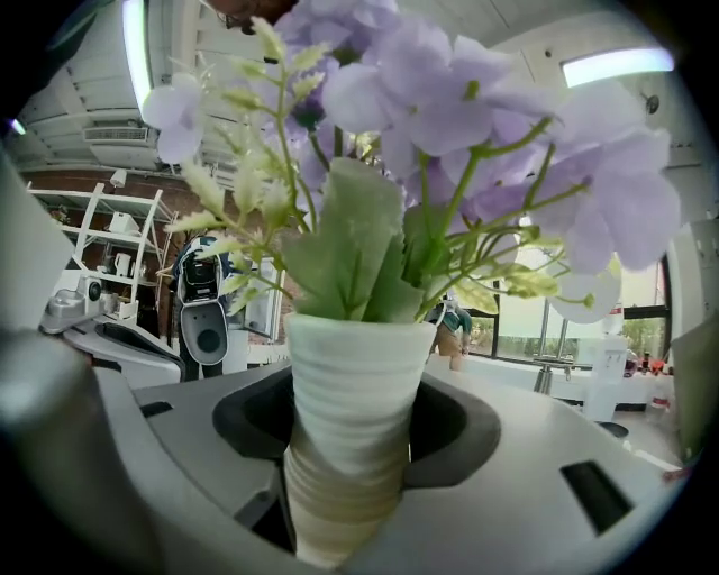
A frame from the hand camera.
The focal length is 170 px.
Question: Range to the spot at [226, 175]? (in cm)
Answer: 163.7

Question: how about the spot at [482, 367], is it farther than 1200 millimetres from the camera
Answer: Yep

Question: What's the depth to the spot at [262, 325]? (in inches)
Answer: 57.9

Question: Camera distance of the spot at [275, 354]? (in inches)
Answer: 89.3

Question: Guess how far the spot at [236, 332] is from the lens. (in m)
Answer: 1.579

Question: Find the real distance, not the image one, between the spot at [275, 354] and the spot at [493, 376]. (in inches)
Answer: 120.7

